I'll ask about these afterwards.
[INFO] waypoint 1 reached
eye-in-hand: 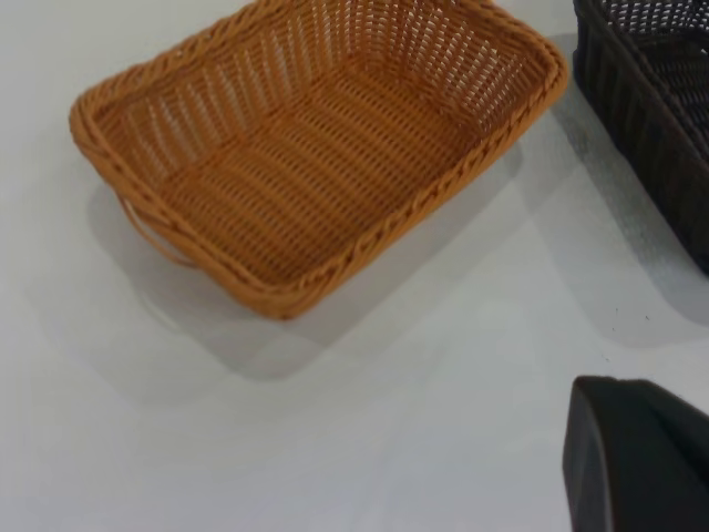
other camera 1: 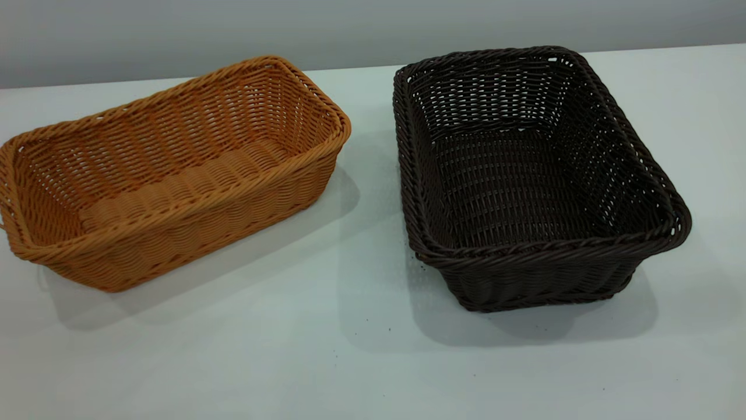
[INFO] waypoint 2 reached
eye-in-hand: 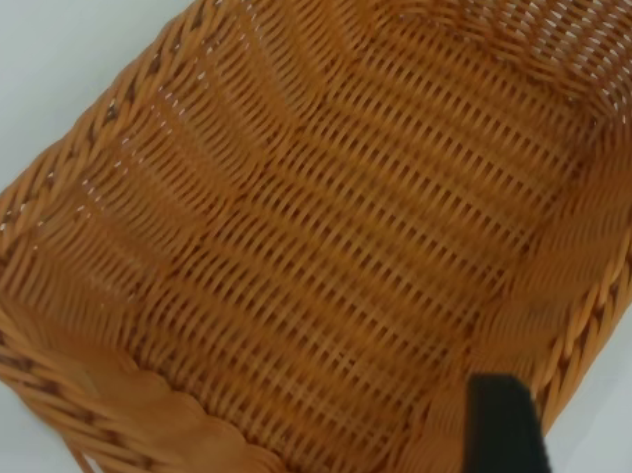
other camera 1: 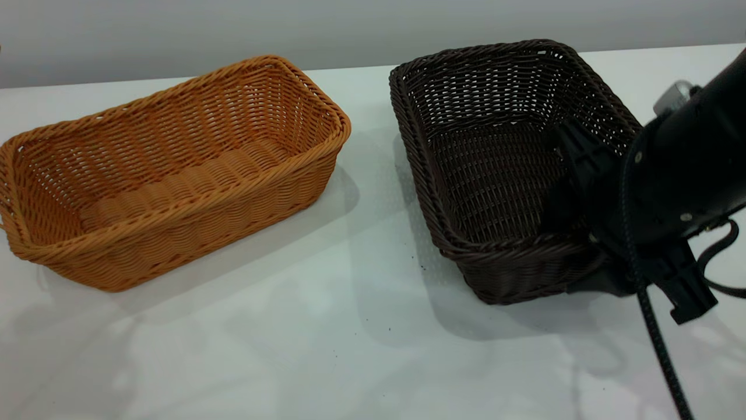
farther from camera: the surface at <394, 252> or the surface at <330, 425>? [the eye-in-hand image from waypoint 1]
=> The surface at <394, 252> is deeper.
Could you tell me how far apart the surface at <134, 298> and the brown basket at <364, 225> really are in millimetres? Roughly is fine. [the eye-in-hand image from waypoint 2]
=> That's roughly 122 millimetres.
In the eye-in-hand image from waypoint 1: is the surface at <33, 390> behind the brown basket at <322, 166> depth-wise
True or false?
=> false
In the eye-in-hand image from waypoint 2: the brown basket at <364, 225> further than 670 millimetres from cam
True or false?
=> false
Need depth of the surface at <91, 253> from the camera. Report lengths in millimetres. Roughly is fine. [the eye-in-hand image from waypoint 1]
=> Maybe 498 millimetres.
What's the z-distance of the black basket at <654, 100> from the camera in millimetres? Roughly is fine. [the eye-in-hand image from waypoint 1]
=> Approximately 500 millimetres.
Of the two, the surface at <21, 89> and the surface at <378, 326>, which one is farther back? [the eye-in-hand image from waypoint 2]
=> I'd go with the surface at <21, 89>.
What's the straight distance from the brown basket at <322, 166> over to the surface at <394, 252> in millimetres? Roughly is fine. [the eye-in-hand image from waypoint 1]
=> About 92 millimetres.
